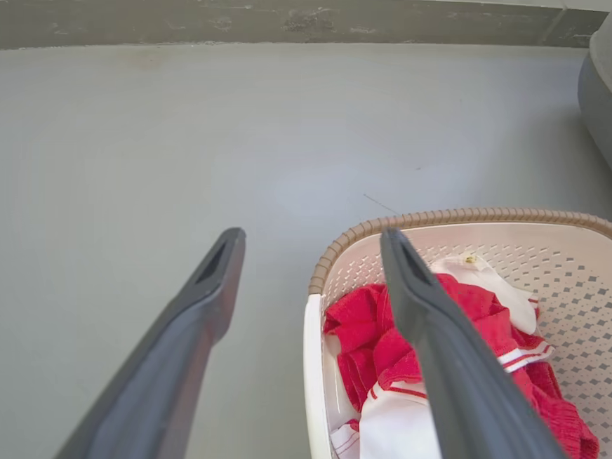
Q1. Can you tell me which is farther away, the low dark step at pixel x=203, y=21 or the basket at pixel x=588, y=274?
(A) the low dark step
(B) the basket
A1. A

Q2. Can you tell me which is farther away, the spot at pixel x=213, y=439 or the spot at pixel x=155, y=173?
(A) the spot at pixel x=155, y=173
(B) the spot at pixel x=213, y=439
A2. A

Q3. Can you tell me which is farther away, the spot at pixel x=491, y=15 or the spot at pixel x=35, y=109?
(A) the spot at pixel x=491, y=15
(B) the spot at pixel x=35, y=109
A3. A

Q4. Can you tell me which is farther away, the spot at pixel x=358, y=262 or the spot at pixel x=184, y=136?
(A) the spot at pixel x=358, y=262
(B) the spot at pixel x=184, y=136
A4. B

Q5. From the camera, how far is the spot at pixel x=154, y=52?
(A) 30.6 centimeters
(B) 50.4 centimeters
(C) 18.6 centimeters
(D) 83.1 centimeters
A5. B

Q6. How far do you reckon the basket at pixel x=588, y=274 is from the low dark step at pixel x=203, y=21?
(A) 105.6 centimeters
(B) 56.8 centimeters
(C) 196.3 centimeters
A6. B

